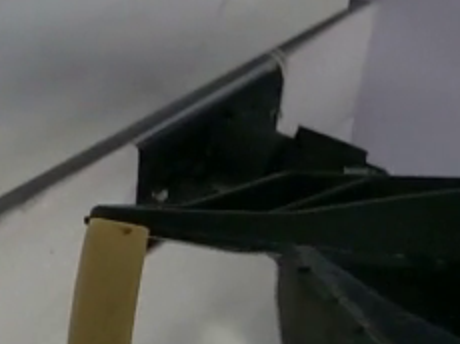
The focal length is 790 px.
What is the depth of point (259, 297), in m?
0.892
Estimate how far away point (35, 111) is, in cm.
46.5
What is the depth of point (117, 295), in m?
0.165
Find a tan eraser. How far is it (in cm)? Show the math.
Pixel: (105, 297)
Endpoints: (75, 296), (136, 305)
Size in pixels = √((136 - 75)² + (305 - 296)²) = 62 px
Physical size ≈ 1.3 cm
Distance = focal length · physical size / size in pixels = 790 · 1.3 / 62 = 16.6 cm
